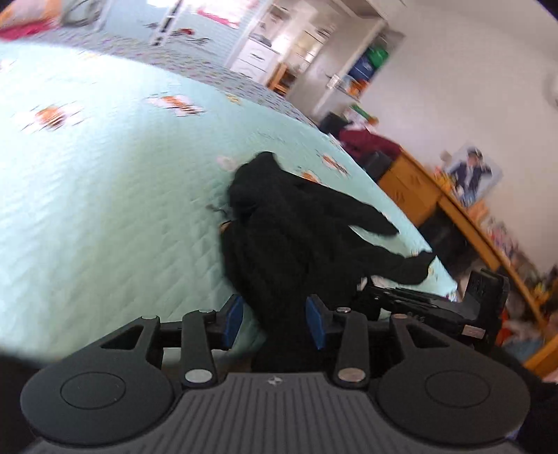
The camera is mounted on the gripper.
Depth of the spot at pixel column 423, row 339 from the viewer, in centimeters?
7.3 centimeters
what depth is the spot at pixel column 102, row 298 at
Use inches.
6.8 inches
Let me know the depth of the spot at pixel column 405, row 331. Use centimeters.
7.6 centimeters
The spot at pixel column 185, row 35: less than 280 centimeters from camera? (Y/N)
Y
